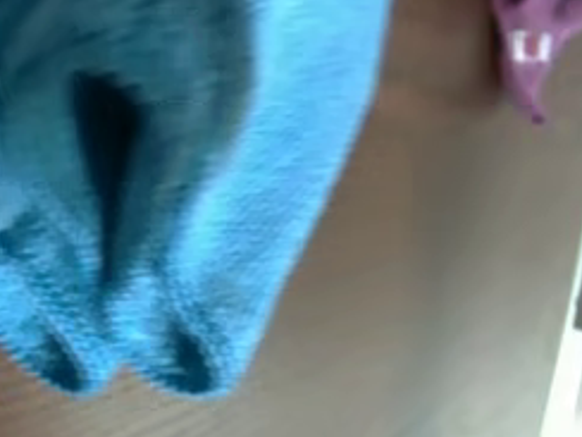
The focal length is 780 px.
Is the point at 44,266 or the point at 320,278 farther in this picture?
the point at 320,278

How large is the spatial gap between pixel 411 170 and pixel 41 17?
0.264 meters

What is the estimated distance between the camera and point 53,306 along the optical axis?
136mm

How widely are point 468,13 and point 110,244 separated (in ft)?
0.990

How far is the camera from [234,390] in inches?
9.83

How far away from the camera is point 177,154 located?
125 millimetres

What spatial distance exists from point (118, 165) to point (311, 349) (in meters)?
0.185

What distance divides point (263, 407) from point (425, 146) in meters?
0.157

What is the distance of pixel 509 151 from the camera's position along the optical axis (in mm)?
520

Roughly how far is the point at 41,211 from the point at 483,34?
33.6 cm

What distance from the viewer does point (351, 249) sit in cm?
31.5

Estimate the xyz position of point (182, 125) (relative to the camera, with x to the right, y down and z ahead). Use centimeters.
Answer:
(-1.8, -1.5, 12.4)

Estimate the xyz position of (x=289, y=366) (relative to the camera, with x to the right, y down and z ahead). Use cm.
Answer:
(-0.2, 5.4, 28.4)

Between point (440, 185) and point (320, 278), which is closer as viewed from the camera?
point (320, 278)

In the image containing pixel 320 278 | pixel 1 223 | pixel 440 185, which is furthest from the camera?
pixel 440 185

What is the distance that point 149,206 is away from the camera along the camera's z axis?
0.128 metres

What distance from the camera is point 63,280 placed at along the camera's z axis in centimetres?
13.4

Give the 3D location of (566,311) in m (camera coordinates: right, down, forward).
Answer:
(0.295, 0.102, 0.909)

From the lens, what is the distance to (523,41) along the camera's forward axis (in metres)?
0.441

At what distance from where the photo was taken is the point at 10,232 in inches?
4.89

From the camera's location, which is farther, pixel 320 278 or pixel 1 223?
pixel 320 278

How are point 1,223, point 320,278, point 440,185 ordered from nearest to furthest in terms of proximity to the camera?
1. point 1,223
2. point 320,278
3. point 440,185
